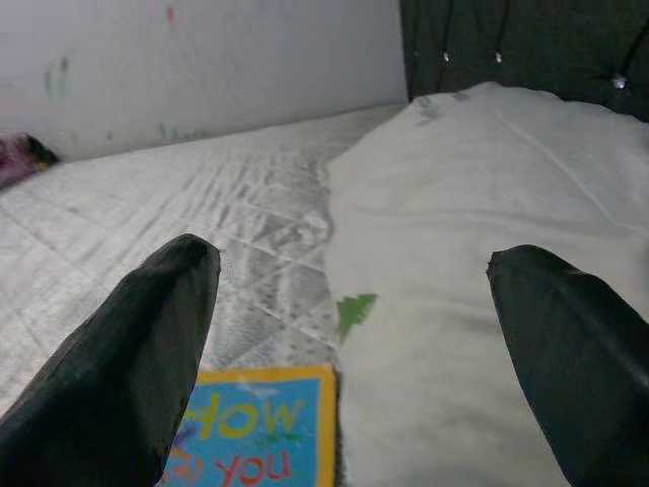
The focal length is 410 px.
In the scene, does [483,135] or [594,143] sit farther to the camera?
[483,135]

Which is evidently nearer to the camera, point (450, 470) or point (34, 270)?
point (450, 470)

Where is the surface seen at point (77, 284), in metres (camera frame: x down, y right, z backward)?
(0.065, -0.365, -0.611)

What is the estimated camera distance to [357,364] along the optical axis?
0.26m

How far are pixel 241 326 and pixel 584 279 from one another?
1.357 ft

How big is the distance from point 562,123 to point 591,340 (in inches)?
12.16

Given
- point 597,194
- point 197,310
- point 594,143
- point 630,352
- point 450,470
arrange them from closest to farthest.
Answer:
point 630,352 < point 197,310 < point 450,470 < point 597,194 < point 594,143

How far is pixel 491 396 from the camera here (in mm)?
193

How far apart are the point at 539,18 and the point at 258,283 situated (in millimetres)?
503

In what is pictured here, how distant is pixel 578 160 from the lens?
264mm

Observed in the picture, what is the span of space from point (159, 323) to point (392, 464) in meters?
0.19

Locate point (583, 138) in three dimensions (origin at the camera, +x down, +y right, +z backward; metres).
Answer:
(-0.071, 0.180, -0.286)

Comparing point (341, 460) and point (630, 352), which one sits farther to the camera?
point (341, 460)

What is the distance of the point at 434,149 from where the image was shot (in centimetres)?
36.8

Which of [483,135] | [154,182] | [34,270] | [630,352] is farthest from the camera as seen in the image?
[154,182]

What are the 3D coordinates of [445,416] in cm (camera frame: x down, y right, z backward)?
(8.6, 5.9, -20.1)

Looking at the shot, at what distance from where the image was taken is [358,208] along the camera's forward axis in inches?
14.82

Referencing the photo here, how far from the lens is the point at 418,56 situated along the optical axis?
1.14 m

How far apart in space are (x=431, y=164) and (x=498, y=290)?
0.855ft

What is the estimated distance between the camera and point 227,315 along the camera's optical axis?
1.576 ft

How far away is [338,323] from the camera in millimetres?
306

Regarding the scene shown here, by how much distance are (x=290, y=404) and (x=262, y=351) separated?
0.264ft

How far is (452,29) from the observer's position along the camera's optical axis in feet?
2.77
